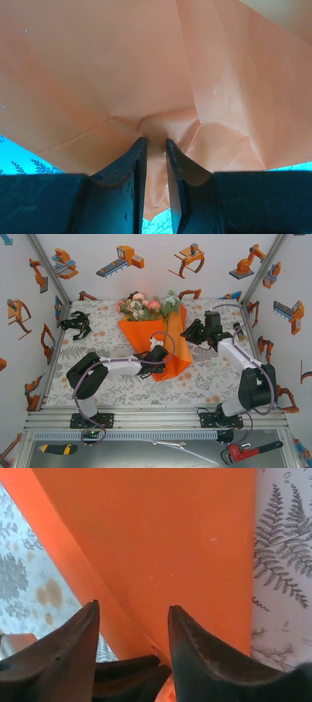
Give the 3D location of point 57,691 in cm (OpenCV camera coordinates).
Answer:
(-2.2, 2.4, 7.1)

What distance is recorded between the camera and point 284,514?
22.9 cm

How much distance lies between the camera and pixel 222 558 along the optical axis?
0.246 meters

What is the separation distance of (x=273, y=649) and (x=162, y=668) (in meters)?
0.121

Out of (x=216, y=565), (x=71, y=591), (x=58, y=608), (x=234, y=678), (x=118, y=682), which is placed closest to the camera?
(x=234, y=678)

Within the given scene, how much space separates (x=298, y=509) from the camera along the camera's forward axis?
0.730ft

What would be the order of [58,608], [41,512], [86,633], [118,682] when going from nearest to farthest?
[86,633] → [118,682] → [41,512] → [58,608]

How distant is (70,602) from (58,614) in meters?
0.045

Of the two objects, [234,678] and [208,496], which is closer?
[234,678]

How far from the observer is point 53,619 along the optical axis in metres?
0.493

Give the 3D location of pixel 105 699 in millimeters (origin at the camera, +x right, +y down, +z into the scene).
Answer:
(-44, 99, 275)

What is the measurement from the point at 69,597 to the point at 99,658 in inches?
3.74

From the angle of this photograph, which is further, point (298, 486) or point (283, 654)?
point (283, 654)

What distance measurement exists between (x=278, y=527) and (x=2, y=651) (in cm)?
21.7

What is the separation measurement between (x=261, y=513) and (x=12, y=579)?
46.5cm

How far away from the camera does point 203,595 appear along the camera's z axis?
0.261 metres

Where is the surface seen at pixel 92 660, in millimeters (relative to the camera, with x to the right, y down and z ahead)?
(-25, 29, 123)

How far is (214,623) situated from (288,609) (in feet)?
0.187

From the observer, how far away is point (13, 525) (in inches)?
19.71

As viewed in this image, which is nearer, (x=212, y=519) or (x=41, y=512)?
(x=212, y=519)

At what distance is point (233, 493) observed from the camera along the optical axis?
22.9 centimetres

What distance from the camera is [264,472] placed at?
0.229 metres

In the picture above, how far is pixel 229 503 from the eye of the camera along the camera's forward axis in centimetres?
23.1
